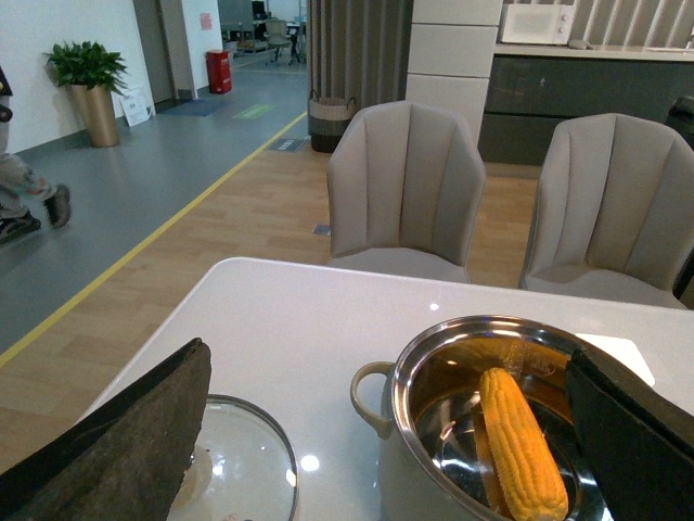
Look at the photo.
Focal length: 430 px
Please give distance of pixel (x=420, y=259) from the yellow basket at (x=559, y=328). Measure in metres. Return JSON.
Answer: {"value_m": null}
